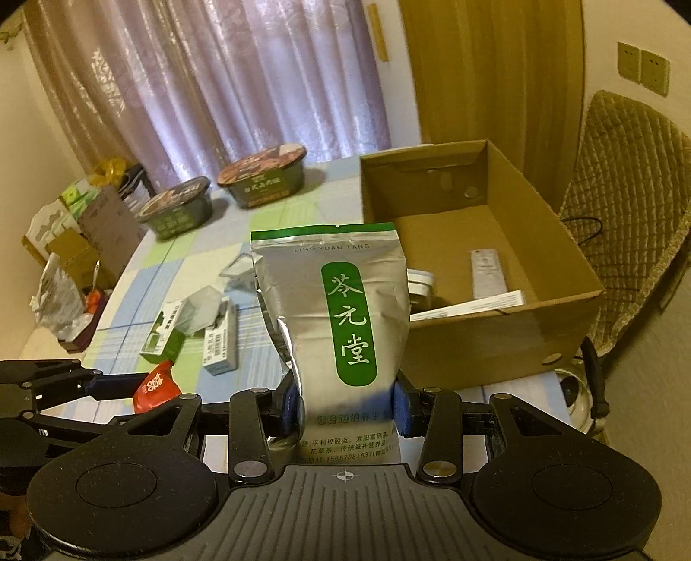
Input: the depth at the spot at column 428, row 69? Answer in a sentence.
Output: The z-distance from the camera to the spot at column 428, row 69 is 587 mm.
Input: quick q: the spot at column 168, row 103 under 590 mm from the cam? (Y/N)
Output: N.
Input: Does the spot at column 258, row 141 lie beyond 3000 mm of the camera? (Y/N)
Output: N.
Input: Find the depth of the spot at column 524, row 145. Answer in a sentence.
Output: In camera coordinates, the spot at column 524, row 145 has a depth of 717 mm.
